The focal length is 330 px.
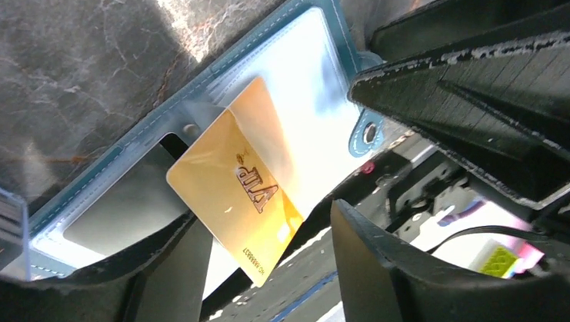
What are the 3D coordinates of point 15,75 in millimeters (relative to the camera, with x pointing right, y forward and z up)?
(-78, 94, 25)

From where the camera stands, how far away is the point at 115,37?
10.2 cm

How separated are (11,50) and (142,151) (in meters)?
0.047

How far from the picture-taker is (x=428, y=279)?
6.6cm

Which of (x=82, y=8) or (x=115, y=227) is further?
(x=115, y=227)

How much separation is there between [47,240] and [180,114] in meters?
0.064

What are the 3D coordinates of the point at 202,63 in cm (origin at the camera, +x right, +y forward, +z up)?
(-3.0, 12.3, 3.6)

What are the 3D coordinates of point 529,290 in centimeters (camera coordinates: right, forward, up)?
(2.8, 3.9, -1.5)

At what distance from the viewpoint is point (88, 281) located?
0.203 ft

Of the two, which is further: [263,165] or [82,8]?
[263,165]

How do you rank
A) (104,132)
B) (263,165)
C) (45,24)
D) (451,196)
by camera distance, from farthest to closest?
(451,196), (263,165), (104,132), (45,24)

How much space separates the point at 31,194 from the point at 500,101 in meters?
0.164

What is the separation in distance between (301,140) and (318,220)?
0.296 ft

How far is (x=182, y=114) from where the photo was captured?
0.124 meters

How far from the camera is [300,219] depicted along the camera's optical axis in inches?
6.82

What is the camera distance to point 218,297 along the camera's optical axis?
21.0cm

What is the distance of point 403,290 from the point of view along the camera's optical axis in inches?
2.60

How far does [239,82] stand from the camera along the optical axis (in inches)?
5.05

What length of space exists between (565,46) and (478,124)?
1.39 inches

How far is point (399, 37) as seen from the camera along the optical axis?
0.152 metres

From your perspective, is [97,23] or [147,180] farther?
[147,180]

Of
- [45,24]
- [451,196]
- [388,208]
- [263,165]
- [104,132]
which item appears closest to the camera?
[45,24]

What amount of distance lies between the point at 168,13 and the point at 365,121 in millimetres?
106
